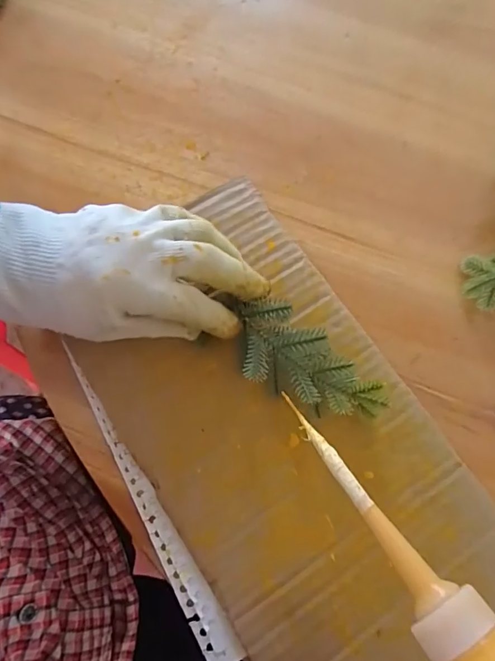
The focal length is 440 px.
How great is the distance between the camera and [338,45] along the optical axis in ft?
1.169

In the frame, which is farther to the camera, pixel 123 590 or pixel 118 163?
pixel 123 590

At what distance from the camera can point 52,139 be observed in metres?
0.335

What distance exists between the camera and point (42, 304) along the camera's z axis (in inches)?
9.28

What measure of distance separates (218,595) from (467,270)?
0.261 m

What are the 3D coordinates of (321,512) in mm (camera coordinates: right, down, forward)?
(44, 108, 262)

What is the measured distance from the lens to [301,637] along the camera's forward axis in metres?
0.246

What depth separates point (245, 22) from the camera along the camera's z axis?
366 millimetres

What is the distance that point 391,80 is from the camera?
13.88 inches

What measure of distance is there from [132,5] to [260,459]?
378mm

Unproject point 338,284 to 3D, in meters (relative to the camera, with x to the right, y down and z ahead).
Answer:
(0.064, -0.032, 0.310)

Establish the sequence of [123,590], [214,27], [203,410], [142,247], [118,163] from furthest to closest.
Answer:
[123,590]
[214,27]
[118,163]
[203,410]
[142,247]

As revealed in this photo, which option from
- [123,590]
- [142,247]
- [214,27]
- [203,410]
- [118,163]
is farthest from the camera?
[123,590]

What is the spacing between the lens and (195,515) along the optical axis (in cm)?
26.1

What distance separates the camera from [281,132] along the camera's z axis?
0.338 metres

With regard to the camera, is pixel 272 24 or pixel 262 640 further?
pixel 272 24

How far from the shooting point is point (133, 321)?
0.247m

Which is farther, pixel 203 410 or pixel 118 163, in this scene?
pixel 118 163

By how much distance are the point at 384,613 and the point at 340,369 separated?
5.50 inches

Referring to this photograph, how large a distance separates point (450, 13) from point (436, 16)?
0.042 ft

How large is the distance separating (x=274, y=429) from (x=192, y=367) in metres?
0.064

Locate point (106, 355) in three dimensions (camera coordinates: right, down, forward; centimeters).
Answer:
(-9.1, 1.6, 28.5)

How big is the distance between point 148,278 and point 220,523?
147 millimetres
